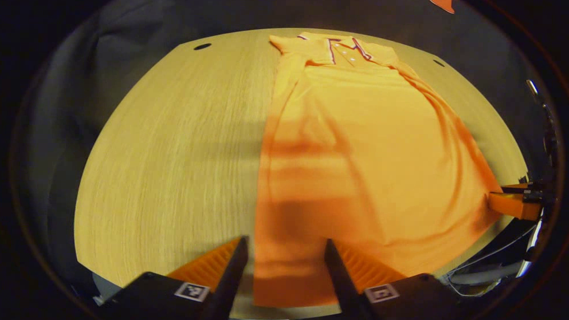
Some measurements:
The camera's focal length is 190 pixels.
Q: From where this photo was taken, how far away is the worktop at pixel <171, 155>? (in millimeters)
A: 185 millimeters from the camera.
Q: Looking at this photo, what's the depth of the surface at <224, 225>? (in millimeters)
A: 141 millimeters from the camera.
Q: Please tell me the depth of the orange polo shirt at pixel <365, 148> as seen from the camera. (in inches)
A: The camera is 7.2 inches from the orange polo shirt at pixel <365, 148>.
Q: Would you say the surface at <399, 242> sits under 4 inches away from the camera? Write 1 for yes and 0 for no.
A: 0
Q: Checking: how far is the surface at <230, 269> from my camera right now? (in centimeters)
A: It's roughly 8.7 centimeters from the lens.
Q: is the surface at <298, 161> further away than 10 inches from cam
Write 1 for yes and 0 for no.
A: 0
